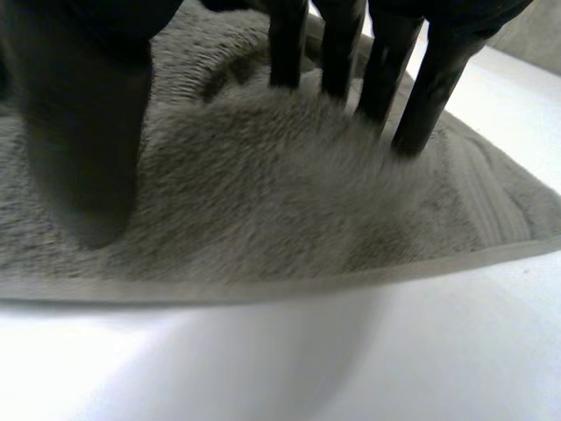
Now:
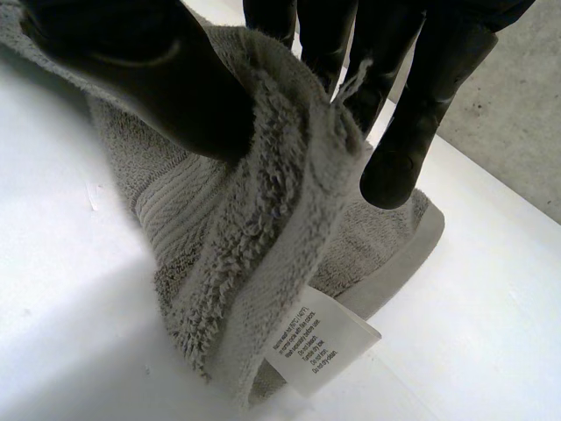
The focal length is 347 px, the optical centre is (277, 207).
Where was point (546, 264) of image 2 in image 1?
out of view
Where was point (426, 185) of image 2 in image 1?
out of view
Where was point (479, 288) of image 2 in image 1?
out of view
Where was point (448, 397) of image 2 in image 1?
out of view
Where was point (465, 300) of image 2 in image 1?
out of view
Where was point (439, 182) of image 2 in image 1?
out of view
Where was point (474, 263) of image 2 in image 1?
out of view
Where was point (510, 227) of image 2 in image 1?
out of view
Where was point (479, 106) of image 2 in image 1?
out of view
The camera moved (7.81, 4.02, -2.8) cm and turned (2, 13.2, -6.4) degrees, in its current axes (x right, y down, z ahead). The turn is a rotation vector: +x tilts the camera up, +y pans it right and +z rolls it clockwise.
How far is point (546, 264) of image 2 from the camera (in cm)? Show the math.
In image 1: out of view, so can't triangulate
Estimated depth ≈ 39.7 cm
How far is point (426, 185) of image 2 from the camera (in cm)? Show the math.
In image 1: out of view, so can't triangulate
Estimated depth ≈ 42.7 cm
